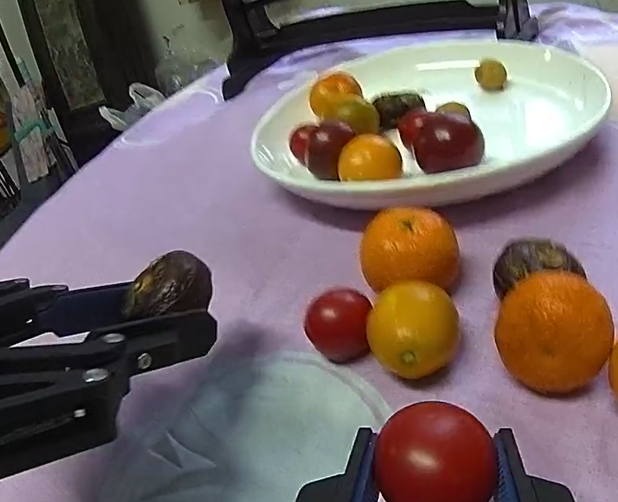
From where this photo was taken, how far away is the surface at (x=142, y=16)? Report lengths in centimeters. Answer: About 152.6 cm.
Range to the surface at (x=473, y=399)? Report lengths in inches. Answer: About 6.7 in.
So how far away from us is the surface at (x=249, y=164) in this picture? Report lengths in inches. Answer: About 15.7 in.
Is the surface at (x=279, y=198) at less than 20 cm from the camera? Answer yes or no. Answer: No.
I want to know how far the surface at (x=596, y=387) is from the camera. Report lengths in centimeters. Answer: About 15.2 cm.
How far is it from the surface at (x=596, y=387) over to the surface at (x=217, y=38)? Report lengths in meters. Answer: About 1.587 m.
